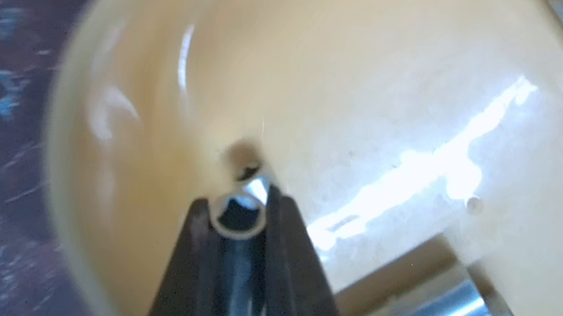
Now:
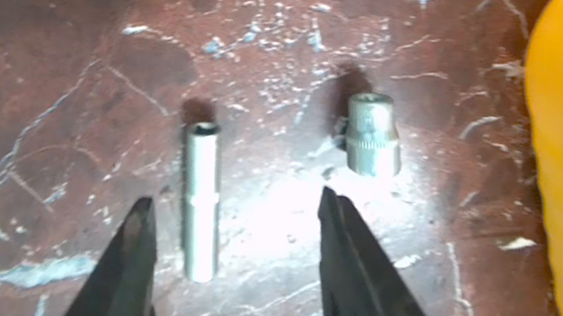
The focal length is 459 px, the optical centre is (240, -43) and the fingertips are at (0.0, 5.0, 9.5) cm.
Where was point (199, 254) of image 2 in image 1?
out of view
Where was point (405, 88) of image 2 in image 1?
[22, 208]
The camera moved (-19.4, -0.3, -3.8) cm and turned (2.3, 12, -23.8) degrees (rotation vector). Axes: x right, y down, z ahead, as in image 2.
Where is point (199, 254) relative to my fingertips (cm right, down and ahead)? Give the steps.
Same point in image 1: out of view, so can't triangulate
Depth by eye ≈ 15.2 cm
Right of the camera ≈ -1.4 cm
Down from the camera ≈ 9.2 cm
Offset = (right, down, depth) - fingertips = (-1.4, 9.2, 15.2) - (0.0, 5.0, 9.5) = (-1.4, 4.2, 5.7) cm
Would closing now pinch that exact spot? no
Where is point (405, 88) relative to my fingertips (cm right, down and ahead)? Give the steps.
Same point in image 1: (22, 208)
Lens distortion: small
Corrected for the turn = (22, 208) rotated by (-2.3, -12, 23.8) degrees = (-225, 123)
Parallax in x = -225 - 405 = -630 px
Pixels from centre = -225 - 240 = -465 px
Depth = (focal length · move right - pixels from centre · move ahead) / parallax = (459 · (-19.4) - (-465) · (-3.8)) / (-630) = (-8904.6 - 1767) / (-630) = -10671.6 / (-630) = 16.9 cm
Right of the camera ≈ 6.1 cm
Down from the camera ≈ 4.6 cm
Offset = (right, down, depth) - fingertips = (6.1, 4.6, 16.9) - (0.0, 5.0, 9.5) = (6.1, -0.4, 7.4) cm
Would closing now pinch that exact spot? no
